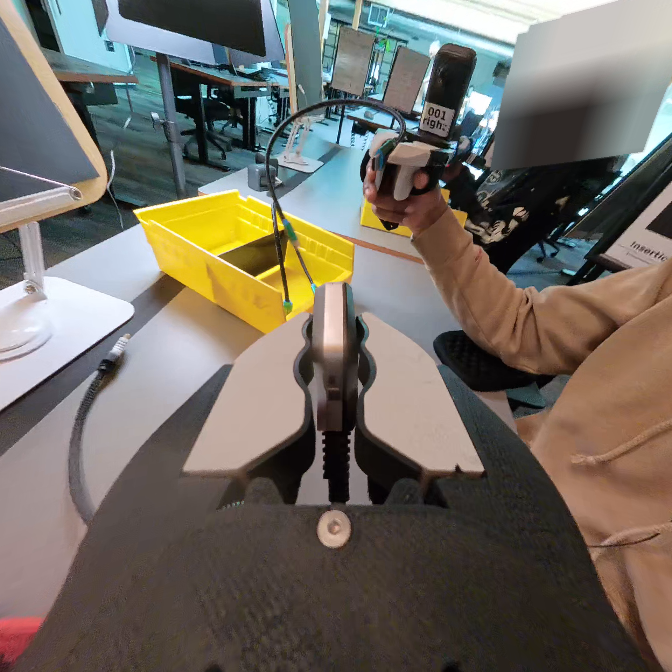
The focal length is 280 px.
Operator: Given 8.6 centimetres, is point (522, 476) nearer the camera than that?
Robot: yep
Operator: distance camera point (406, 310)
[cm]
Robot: Its depth is about 57.2 centimetres.
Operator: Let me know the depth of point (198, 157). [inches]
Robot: The depth is 120.8 inches.
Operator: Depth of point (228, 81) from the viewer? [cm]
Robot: 243.6 centimetres.
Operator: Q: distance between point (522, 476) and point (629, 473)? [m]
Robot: I get 0.348 metres.
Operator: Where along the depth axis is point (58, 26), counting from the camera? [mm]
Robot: Approximately 3460 millimetres.
